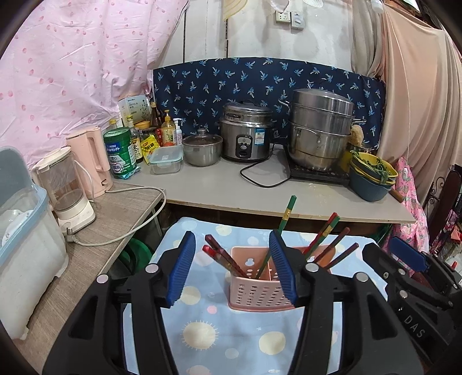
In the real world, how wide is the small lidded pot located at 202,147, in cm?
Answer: About 17.6 centimeters
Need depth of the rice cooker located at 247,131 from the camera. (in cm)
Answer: About 73.1 centimeters
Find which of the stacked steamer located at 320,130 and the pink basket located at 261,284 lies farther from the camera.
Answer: The stacked steamer
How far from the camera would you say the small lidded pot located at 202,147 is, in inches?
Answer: About 29.2 inches
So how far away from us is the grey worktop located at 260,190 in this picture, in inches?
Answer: About 24.8 inches
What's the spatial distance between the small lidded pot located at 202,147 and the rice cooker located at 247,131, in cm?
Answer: About 20.3 centimeters
